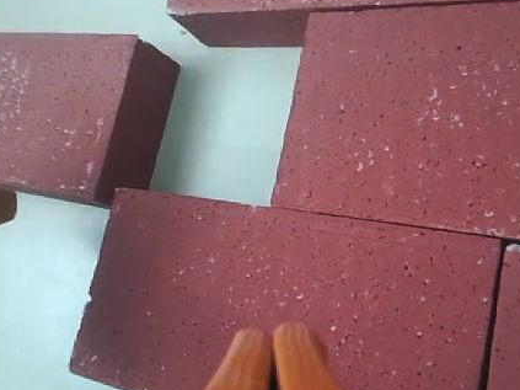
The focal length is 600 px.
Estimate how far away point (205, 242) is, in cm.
35.8
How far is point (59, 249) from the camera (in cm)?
47.9
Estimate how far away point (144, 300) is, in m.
0.369
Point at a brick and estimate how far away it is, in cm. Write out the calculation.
Position in the image: (54, 115)
Edge pixels: (22, 189), (52, 33)
Size in pixels = √((52 − 22)² + (189 − 33)²) = 159 px
Actual size ≈ 12.2 cm
Distance = focal length × actual size / size in pixels = 600 × 12.2 / 159 = 46.0 cm
